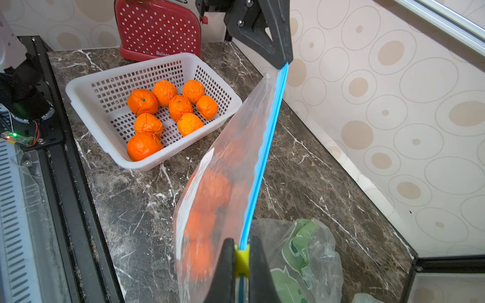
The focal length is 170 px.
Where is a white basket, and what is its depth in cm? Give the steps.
Pixel: (98, 93)
Edges: (93, 136), (207, 65)
Apparent size = sqrt((207 - 93)^2 + (136 - 65)^2) = 134 px
True size: about 36.0 cm
Depth = focal length * true size / apparent size = 170 * 36.0 / 134 = 45.7 cm
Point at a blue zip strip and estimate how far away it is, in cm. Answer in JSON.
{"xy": [265, 147], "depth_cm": 10.7}
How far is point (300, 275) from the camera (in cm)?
39.8
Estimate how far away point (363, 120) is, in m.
0.59
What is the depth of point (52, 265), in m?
0.30
